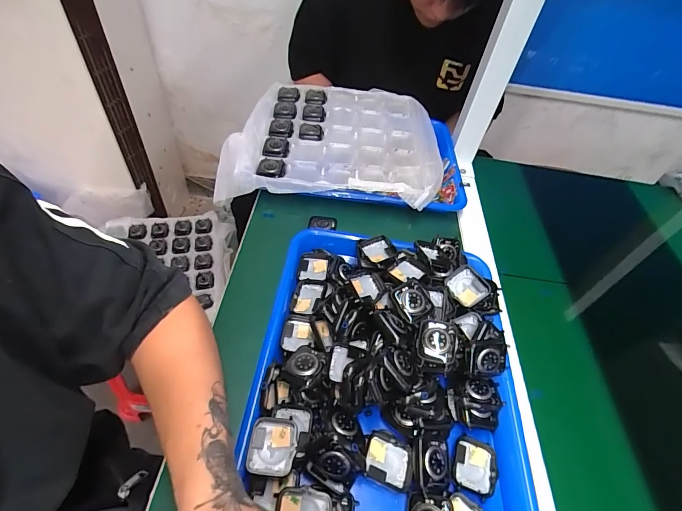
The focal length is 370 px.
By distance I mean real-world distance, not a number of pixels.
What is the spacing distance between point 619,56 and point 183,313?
135.0 centimetres

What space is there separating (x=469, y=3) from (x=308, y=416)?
695 mm

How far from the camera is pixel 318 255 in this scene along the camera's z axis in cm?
45.6

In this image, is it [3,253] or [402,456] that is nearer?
[3,253]

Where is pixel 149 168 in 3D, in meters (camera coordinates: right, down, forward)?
(-0.621, -0.282, 1.202)

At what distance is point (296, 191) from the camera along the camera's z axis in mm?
508

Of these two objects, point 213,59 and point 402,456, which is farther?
point 213,59

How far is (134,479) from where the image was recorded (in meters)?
0.401

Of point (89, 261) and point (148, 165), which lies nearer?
point (89, 261)

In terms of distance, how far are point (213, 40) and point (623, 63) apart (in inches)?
49.39

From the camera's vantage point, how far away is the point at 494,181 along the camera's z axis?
71.9 cm

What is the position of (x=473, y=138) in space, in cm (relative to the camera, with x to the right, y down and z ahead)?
(21.7, -19.1, 60.4)

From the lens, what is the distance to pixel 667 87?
3.754 feet

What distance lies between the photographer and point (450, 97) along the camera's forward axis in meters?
0.930

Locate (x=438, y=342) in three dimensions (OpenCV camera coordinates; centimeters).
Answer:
(9.3, 8.2, 35.0)

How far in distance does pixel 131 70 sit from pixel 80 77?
0.581 feet

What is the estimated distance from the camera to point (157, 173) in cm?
127.1

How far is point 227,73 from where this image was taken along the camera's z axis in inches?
50.33

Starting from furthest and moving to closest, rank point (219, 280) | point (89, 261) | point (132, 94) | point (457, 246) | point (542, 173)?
point (132, 94) > point (219, 280) > point (542, 173) > point (457, 246) > point (89, 261)

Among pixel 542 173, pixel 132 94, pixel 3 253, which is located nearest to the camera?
pixel 3 253

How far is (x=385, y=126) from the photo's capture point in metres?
0.620

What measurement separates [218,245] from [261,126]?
0.357 m

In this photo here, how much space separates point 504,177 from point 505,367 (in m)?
0.451
